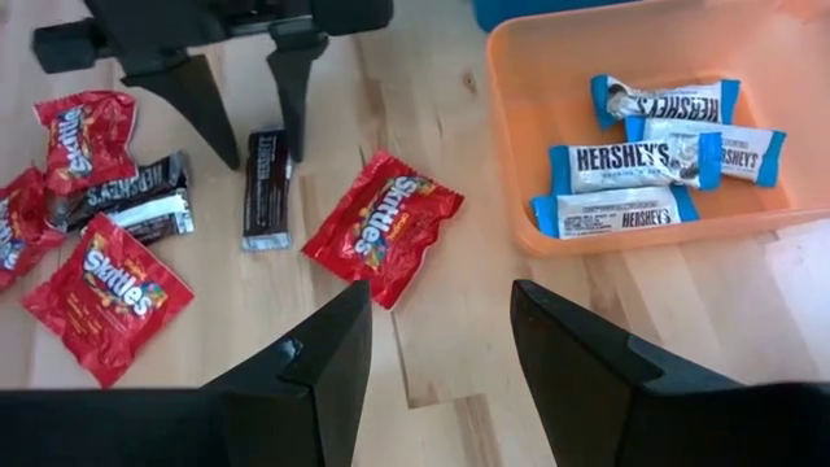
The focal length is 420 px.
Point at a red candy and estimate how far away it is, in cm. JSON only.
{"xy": [376, 235], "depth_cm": 25.0}
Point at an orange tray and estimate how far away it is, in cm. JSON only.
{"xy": [667, 43], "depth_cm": 25.0}
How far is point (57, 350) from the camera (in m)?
0.256
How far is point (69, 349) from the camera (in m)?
0.253
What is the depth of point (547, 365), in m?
0.088
